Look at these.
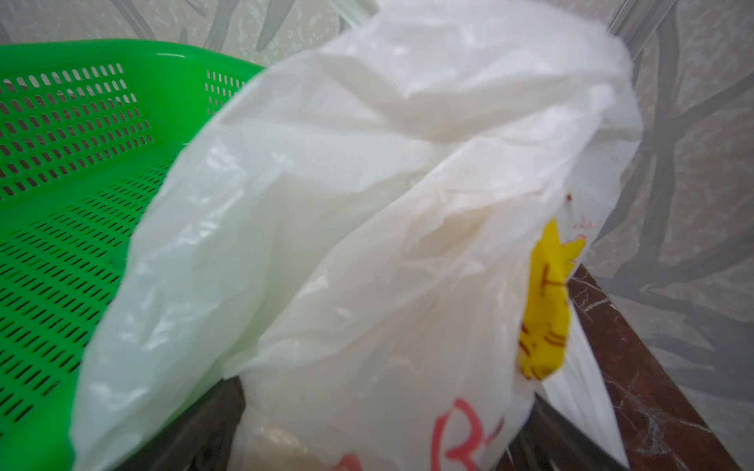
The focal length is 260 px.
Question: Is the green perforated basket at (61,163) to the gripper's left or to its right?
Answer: left

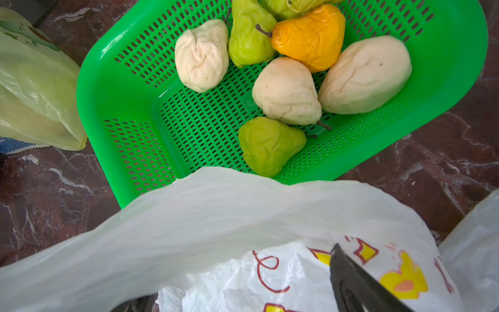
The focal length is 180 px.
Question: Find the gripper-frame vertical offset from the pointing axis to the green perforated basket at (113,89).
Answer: up: 58 mm

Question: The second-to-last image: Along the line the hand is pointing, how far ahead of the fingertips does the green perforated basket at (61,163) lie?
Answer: roughly 165 mm

